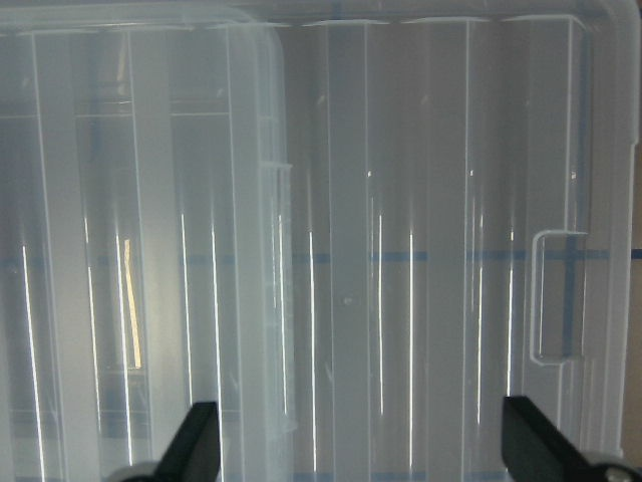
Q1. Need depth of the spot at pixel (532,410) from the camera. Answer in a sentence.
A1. Measured from the camera, the spot at pixel (532,410) is 13.1cm away.

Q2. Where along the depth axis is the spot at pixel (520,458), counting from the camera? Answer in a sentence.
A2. The photo places the spot at pixel (520,458) at a depth of 13.4cm.

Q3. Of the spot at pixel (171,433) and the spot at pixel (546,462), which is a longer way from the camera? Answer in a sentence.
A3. Between the spot at pixel (171,433) and the spot at pixel (546,462), the one lying at greater depth is the spot at pixel (171,433).

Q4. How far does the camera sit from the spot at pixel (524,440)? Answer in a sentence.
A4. Along the camera's viewing axis, the spot at pixel (524,440) is 12.9cm out.

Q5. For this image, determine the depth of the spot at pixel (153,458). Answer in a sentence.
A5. The camera sees the spot at pixel (153,458) at a depth of 35.8cm.

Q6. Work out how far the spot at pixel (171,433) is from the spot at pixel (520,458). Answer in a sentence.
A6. The spot at pixel (171,433) and the spot at pixel (520,458) sit about 30.3cm from each other.

